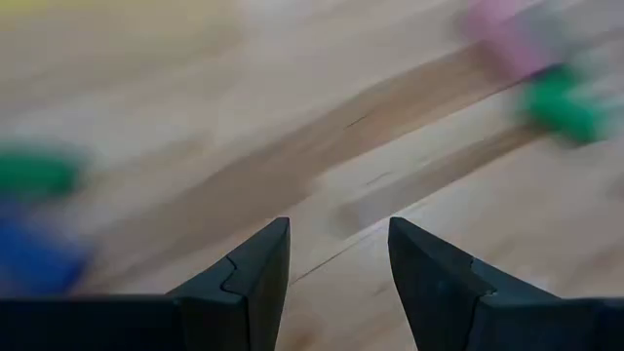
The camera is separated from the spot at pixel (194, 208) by 19.0 cm.
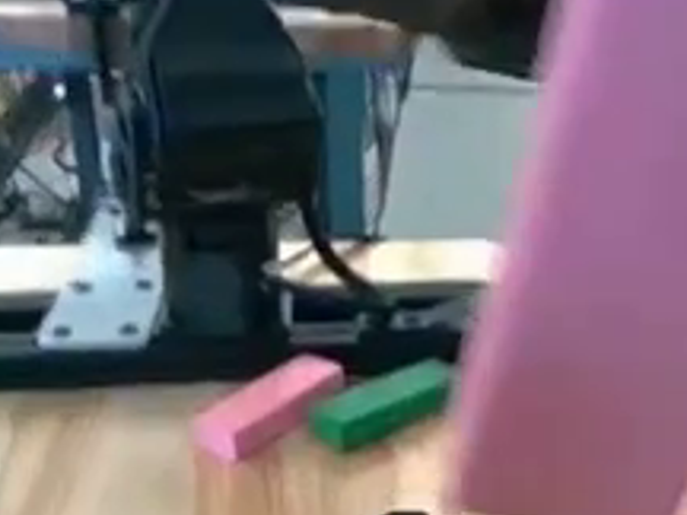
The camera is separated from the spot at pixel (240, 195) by 51.2 cm.
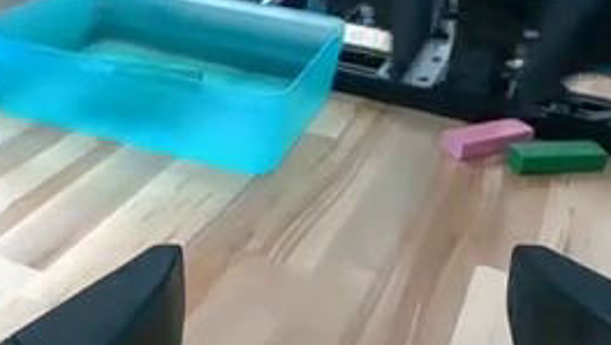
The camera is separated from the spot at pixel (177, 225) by 47.4 cm.
